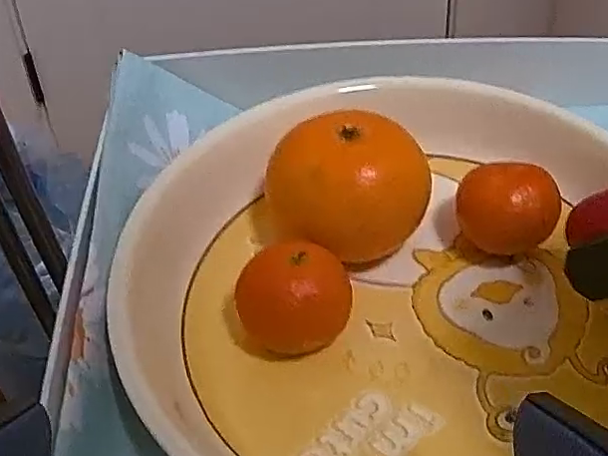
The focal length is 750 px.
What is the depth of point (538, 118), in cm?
28.2
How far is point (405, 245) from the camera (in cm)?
27.2
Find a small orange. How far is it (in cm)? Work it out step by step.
Location: (349, 177)
Edge pixels: (279, 142), (422, 219)
Span in the image = √((422 - 279)² + (219 - 142)²) = 162 px
Physical span ≈ 5.6 cm
Depth = focal length · physical span / span in the image = 750 · 5.6 / 162 = 25.9 cm
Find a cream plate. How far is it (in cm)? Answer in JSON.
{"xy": [371, 447], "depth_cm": 21.5}
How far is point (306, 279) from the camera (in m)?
0.226
